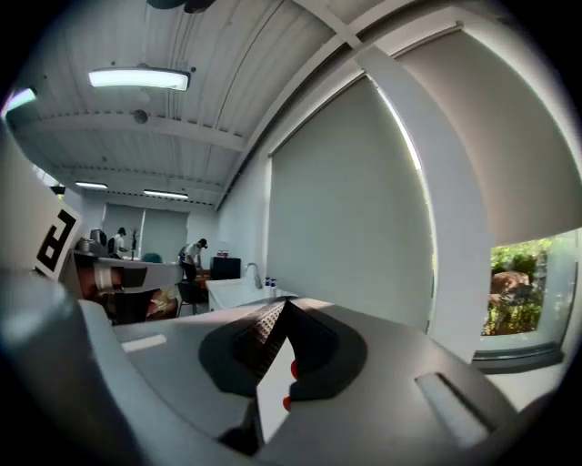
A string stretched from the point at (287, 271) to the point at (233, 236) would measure 1.6 metres.
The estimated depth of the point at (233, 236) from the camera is 2.5 metres.
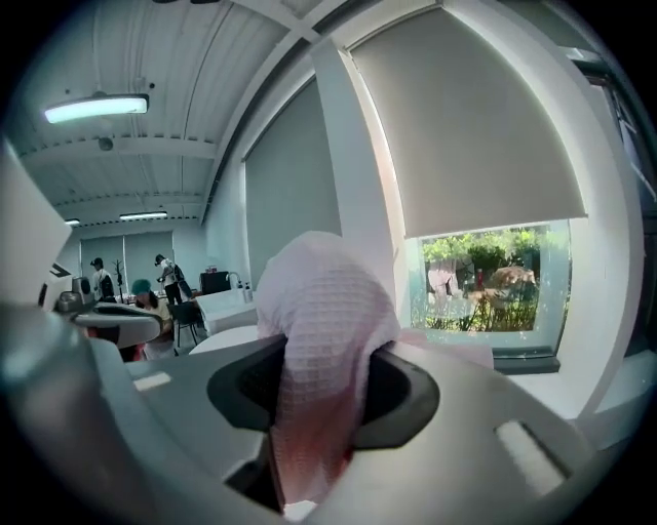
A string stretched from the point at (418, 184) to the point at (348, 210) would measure 0.3 metres.
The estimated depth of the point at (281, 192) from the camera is 1.2 metres.
